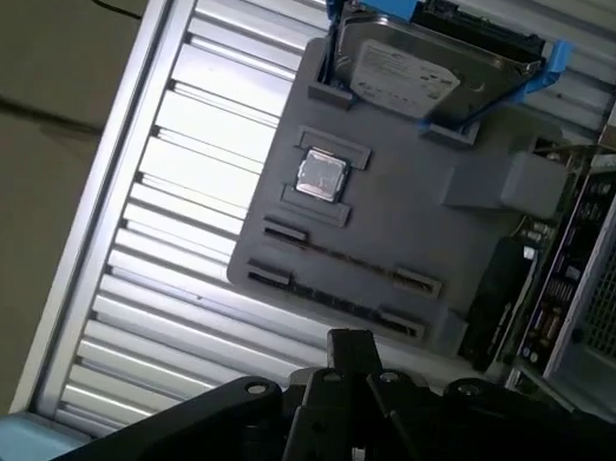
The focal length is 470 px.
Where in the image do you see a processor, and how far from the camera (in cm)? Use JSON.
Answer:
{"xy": [322, 176], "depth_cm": 35.4}

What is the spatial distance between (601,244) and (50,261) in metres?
1.20

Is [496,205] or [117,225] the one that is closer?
[496,205]

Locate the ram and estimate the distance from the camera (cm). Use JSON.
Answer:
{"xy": [342, 298], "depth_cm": 37.1}

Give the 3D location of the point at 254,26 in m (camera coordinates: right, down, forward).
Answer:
(-0.042, -0.162, 0.365)

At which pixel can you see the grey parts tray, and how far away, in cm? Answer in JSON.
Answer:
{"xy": [411, 225], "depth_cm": 36.7}

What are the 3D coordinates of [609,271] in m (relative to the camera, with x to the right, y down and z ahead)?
(0.198, 0.027, 0.300)

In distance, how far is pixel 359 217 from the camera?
366 millimetres

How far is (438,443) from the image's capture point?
83mm

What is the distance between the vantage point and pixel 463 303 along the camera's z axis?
1.215 feet

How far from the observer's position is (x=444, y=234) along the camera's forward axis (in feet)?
1.21

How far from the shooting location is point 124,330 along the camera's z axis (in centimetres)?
38.5

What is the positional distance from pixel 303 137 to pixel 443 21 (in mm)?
158

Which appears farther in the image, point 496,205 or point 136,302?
point 136,302

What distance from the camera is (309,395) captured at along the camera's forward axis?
0.11 meters

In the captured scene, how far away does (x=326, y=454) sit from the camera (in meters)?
0.08

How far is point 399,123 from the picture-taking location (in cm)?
36.0

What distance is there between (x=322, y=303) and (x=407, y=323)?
6.7cm

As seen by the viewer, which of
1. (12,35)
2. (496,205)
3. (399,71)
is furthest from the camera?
(12,35)

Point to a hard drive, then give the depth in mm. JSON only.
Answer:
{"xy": [411, 64], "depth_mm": 252}

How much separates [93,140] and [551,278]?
1.08 meters
